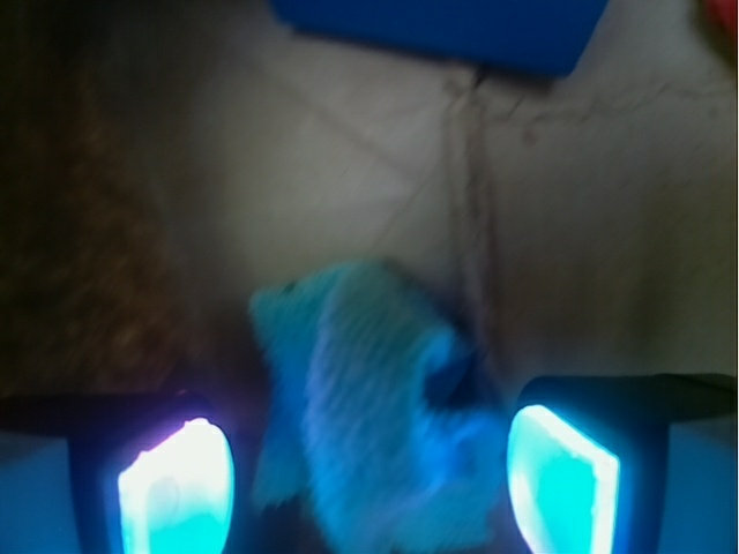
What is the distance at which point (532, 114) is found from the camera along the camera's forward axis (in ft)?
0.273

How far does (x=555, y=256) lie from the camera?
3.50 inches

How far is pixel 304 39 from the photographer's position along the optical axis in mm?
87

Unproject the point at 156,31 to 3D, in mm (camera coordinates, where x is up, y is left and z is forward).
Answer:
(64, 50, 92)

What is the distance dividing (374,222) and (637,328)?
0.227 feet

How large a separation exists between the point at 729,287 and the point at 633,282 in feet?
0.078

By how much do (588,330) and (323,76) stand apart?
0.088m

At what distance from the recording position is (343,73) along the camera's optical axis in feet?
0.286

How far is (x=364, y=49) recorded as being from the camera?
85 mm

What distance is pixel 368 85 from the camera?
87 mm

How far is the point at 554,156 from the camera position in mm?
84

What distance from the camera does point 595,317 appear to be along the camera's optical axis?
9.0 cm

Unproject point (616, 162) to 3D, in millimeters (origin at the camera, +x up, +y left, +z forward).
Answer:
(27, -60, 82)

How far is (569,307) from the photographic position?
0.297 feet

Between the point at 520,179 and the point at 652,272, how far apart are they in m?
0.039

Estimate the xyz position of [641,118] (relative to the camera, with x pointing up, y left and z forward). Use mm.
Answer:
(36, -64, 78)

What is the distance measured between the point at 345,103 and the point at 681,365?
4.09 inches

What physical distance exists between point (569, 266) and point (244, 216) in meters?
0.082
